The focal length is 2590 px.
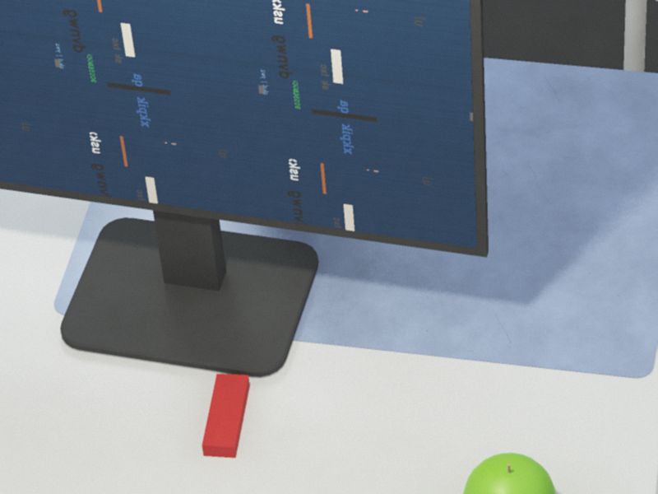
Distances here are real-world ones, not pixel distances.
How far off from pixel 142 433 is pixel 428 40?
475mm

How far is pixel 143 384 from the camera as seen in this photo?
2.404 metres

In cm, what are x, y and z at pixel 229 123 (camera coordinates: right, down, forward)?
(-8.7, -10.8, 227.9)

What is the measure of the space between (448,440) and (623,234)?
0.994 feet

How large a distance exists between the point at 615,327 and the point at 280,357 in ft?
1.029

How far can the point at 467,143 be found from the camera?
7.295 ft

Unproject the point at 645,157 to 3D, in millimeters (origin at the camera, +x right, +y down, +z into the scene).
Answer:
(313, -88, 2566)

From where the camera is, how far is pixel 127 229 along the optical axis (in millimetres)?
2528

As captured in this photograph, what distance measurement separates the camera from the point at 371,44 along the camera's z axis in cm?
216.7

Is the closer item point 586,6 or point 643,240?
point 643,240

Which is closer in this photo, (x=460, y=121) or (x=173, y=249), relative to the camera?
(x=460, y=121)

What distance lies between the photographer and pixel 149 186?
2365 mm

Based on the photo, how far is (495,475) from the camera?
2212mm

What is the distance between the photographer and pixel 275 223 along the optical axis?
2.359m

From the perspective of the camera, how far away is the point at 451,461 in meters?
2.318

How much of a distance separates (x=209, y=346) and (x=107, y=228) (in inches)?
7.48

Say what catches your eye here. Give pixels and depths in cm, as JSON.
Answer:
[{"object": "block", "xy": [225, 416], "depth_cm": 235.0}]
